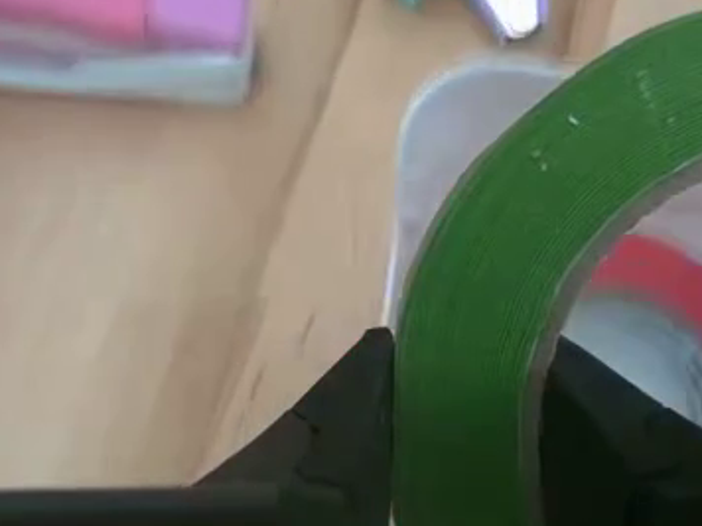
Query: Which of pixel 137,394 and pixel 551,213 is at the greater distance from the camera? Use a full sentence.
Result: Of pixel 137,394 and pixel 551,213, the more remote from the camera is pixel 137,394.
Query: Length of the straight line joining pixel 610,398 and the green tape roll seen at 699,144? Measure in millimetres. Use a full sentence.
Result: The vector from pixel 610,398 to the green tape roll seen at 699,144 has a length of 35 mm.
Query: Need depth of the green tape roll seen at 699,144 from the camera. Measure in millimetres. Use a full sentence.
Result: From the viewpoint of this photo, the green tape roll seen at 699,144 is 81 mm away.
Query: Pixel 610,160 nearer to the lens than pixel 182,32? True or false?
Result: True.
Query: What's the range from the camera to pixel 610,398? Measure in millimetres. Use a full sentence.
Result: The range from the camera to pixel 610,398 is 76 mm.
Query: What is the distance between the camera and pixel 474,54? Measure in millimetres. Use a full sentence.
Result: From where the picture was taken, pixel 474,54 is about 235 mm away.
